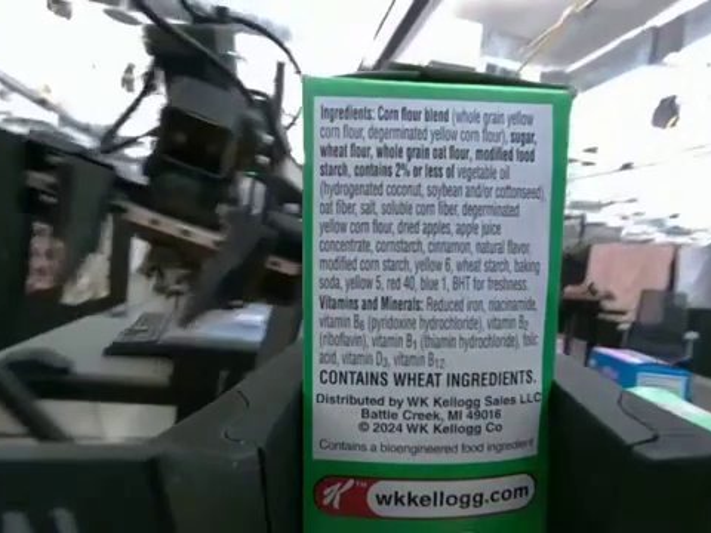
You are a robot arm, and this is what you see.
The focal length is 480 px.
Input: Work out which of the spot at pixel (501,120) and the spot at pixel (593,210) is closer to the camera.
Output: spot at pixel (501,120)
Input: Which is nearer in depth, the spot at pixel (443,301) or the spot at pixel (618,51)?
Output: spot at pixel (443,301)
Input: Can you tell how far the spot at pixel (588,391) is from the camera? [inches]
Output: 2.9
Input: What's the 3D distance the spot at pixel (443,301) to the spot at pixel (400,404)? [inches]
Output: 0.7
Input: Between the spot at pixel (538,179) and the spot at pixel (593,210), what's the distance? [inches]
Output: 185.0
